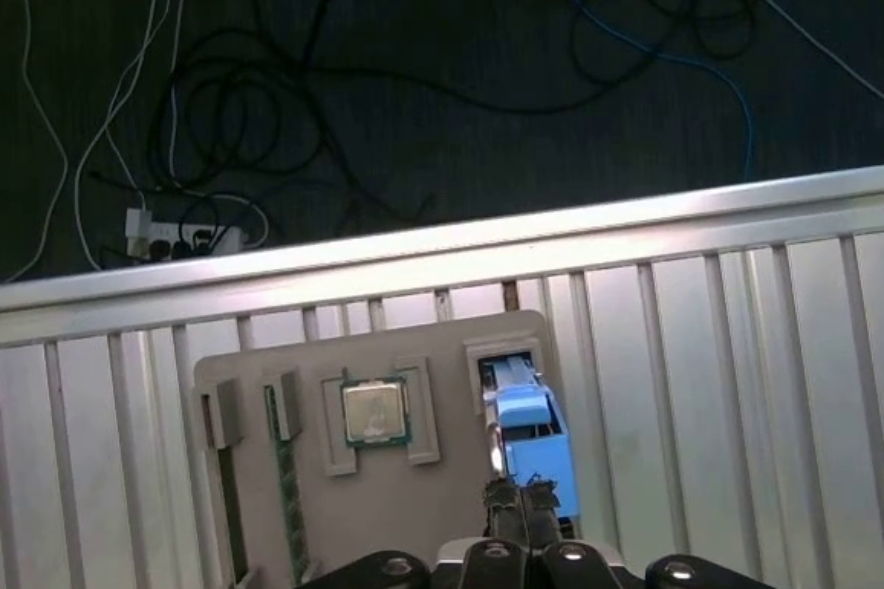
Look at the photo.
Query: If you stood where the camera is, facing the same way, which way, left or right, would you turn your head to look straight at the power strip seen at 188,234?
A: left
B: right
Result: A
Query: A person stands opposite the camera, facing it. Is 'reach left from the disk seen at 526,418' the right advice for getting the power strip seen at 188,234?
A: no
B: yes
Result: A
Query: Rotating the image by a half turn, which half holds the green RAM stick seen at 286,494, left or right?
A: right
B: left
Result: A
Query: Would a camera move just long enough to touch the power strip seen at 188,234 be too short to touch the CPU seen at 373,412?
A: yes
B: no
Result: B
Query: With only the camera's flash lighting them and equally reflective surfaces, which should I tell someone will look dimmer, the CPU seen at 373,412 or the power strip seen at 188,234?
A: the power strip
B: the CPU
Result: A
